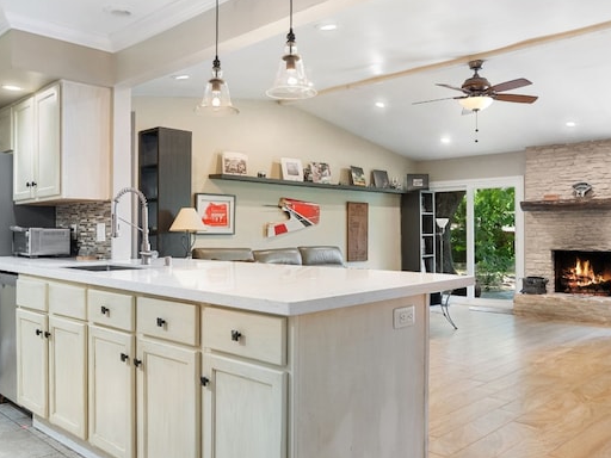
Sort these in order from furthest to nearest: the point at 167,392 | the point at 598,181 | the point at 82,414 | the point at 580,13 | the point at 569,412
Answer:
1. the point at 598,181
2. the point at 580,13
3. the point at 569,412
4. the point at 82,414
5. the point at 167,392

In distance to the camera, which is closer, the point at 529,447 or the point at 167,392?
the point at 167,392

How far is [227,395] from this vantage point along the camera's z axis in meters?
1.84

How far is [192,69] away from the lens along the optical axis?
5224 mm

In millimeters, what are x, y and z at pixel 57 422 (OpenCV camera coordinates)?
(-1280, 1006, 2839)

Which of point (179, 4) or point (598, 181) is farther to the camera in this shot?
point (598, 181)

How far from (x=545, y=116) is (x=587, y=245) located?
205 cm

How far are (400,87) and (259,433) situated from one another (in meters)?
5.48

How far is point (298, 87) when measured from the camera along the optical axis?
8.31 feet

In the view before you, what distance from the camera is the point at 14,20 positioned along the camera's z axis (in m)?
3.64

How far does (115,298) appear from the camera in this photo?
2.42m

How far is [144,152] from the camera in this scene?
5.99 metres

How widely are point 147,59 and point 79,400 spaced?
2.31 meters

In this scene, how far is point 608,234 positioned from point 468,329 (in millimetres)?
2629

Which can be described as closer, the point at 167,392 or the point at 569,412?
the point at 167,392

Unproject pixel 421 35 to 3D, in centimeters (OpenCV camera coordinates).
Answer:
(102, -170, 467)

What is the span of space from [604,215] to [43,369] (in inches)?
282

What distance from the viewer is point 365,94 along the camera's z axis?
6.86 metres

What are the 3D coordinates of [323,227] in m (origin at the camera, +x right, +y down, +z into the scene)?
(0.28, -0.03, 8.01)

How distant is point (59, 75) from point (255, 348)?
300cm

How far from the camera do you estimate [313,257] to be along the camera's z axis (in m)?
7.27

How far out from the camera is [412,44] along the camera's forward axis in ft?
16.2

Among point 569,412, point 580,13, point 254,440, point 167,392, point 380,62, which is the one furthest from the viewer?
point 380,62
